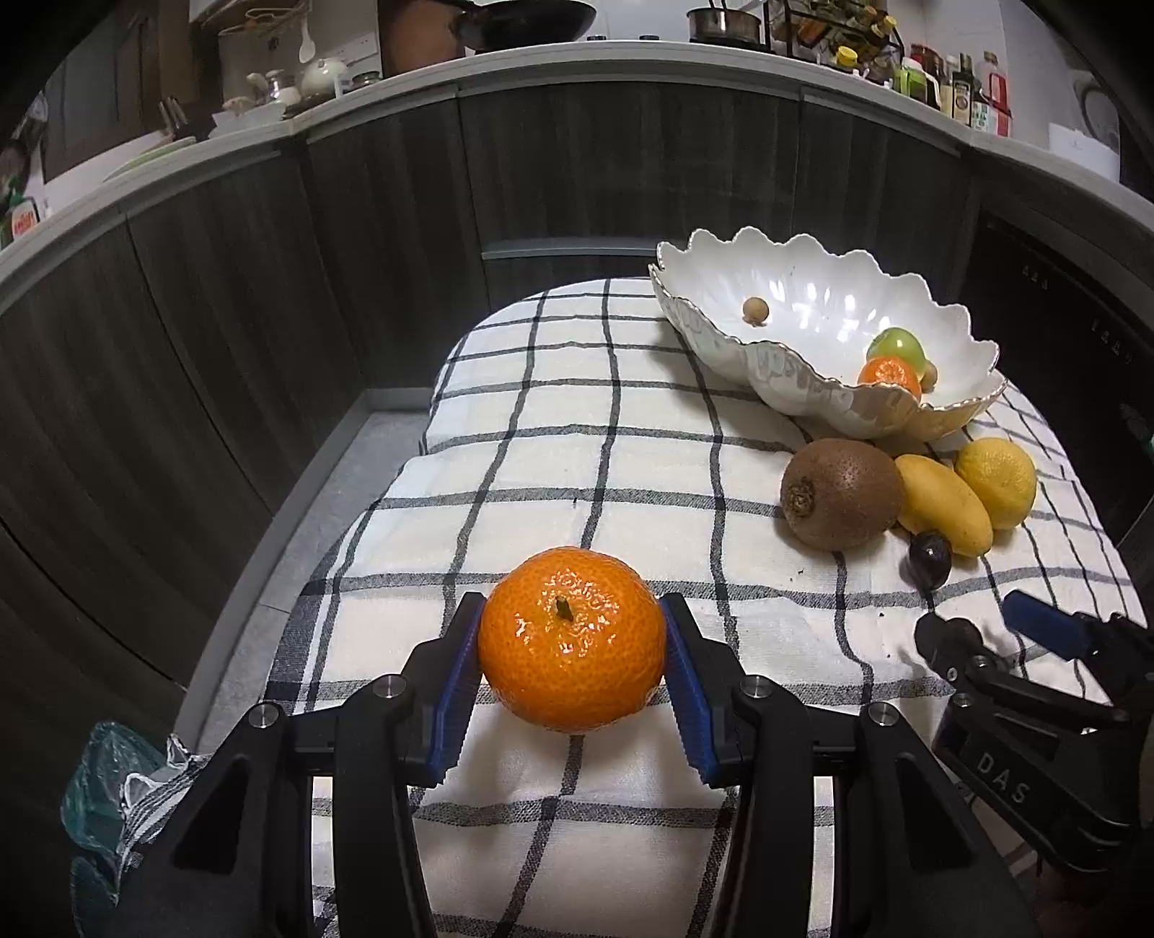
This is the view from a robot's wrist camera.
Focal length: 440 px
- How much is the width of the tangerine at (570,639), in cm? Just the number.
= 4.4
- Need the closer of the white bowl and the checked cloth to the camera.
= checked cloth
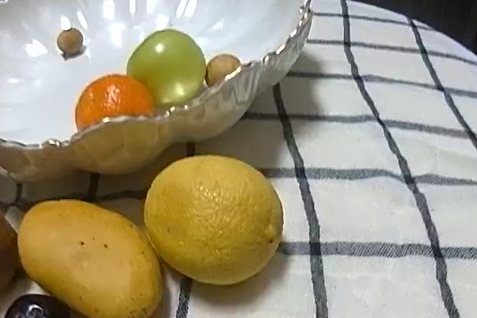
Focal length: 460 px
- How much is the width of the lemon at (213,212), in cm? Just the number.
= 5.9
